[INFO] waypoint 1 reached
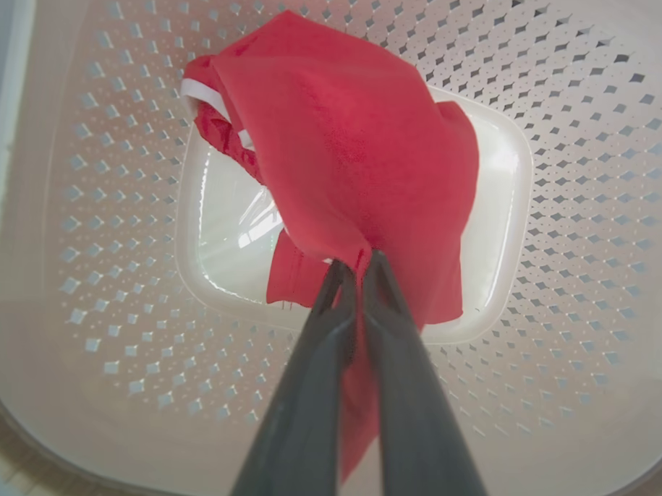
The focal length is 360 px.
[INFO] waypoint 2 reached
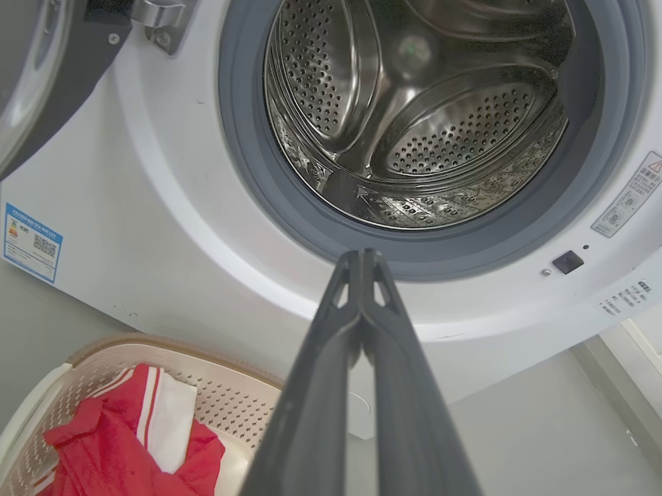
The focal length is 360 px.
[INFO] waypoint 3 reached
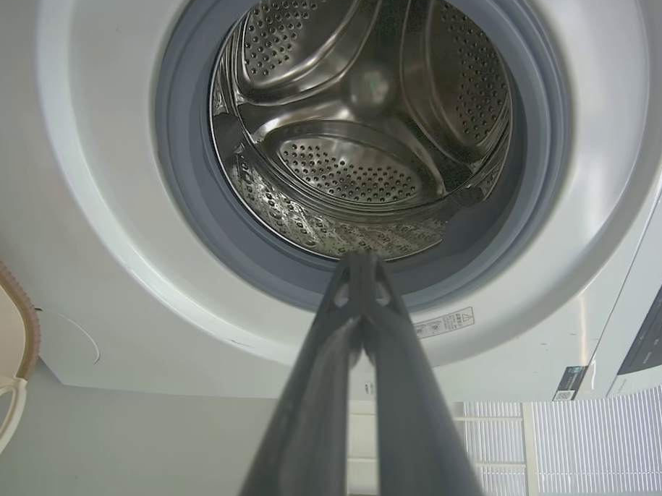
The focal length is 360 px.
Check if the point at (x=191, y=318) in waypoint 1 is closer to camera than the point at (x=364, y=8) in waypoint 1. No.
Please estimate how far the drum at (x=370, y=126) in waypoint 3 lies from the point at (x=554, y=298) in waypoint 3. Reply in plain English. Roughly 453 millimetres.
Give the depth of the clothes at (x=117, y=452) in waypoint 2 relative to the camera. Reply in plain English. Estimated at 381 millimetres.
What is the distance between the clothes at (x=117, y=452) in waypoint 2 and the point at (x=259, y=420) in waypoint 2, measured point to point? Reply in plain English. Estimated: 169 millimetres.
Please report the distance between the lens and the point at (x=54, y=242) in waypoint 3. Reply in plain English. Around 382 millimetres.
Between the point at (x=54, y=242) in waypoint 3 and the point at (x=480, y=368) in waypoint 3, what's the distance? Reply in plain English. approx 472 millimetres
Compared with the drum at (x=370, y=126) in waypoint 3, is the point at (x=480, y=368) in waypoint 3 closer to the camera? Yes.
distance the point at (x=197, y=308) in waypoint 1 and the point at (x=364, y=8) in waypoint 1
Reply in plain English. Roughly 202 millimetres in a straight line.
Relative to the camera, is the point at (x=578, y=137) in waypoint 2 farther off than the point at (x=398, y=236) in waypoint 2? No.
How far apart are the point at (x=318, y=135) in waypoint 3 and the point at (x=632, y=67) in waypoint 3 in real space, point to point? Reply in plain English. The distance is about 527 millimetres.
